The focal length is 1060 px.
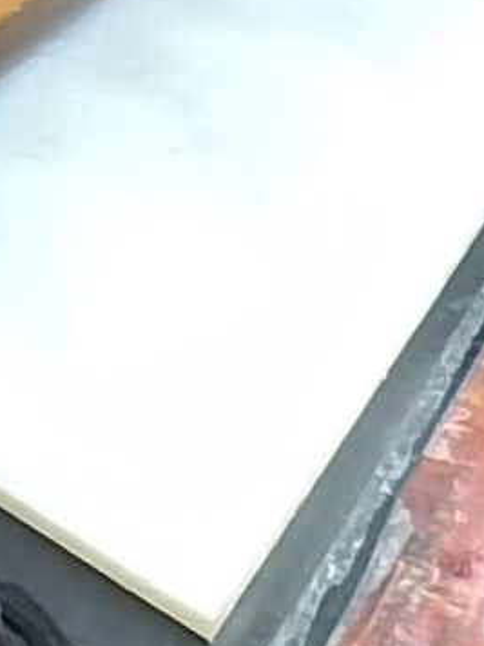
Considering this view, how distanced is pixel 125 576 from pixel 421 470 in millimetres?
181

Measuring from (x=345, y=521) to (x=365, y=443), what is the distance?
5.2 centimetres

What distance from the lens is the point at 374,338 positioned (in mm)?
692

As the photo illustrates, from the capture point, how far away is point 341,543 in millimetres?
582

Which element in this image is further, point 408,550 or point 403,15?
point 403,15

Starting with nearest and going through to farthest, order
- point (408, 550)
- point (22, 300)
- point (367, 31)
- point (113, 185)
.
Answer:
point (408, 550), point (22, 300), point (113, 185), point (367, 31)

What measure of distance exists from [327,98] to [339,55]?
4.7 centimetres

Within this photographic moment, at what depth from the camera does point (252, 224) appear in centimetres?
73.2

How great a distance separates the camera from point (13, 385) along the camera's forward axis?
0.607 meters

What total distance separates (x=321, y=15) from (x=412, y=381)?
13.97 inches

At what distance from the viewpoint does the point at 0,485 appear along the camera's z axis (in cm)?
56.6

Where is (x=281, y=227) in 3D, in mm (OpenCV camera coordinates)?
(27, -66, 738)

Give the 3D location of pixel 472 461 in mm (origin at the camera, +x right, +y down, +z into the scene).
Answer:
(129, 77, 629)

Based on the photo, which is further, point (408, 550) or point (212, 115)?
point (212, 115)

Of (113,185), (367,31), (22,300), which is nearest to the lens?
(22,300)

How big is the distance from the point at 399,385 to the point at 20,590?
0.831ft

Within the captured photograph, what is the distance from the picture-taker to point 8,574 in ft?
1.778

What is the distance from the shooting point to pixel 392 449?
62.5 cm

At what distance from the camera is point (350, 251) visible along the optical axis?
2.425 ft

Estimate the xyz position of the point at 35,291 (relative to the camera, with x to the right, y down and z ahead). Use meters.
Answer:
(-0.129, -0.020, 0.658)

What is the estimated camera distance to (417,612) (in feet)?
1.851

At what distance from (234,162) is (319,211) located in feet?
0.231
